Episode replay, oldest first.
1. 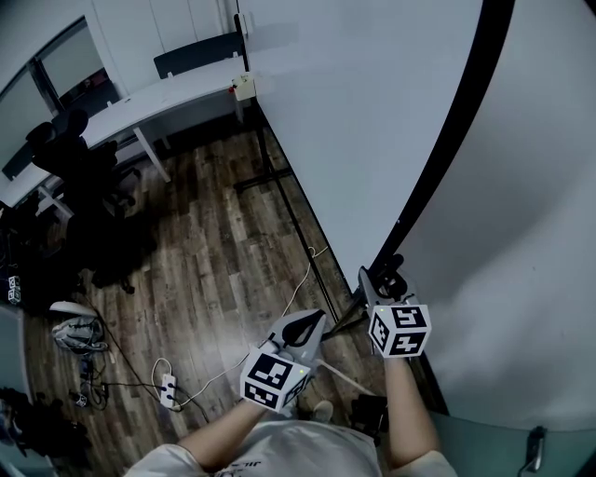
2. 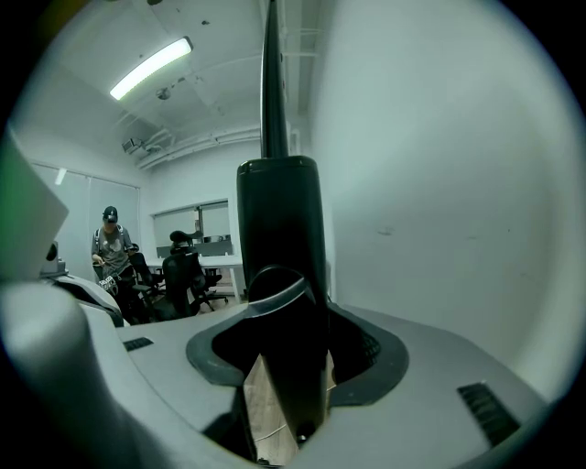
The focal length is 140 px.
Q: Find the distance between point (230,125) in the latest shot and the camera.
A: approx. 1.82m
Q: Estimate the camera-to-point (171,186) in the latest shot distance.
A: approx. 2.31m
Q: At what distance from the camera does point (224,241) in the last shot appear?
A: approx. 2.35m
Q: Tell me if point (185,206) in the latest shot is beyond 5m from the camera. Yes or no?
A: no
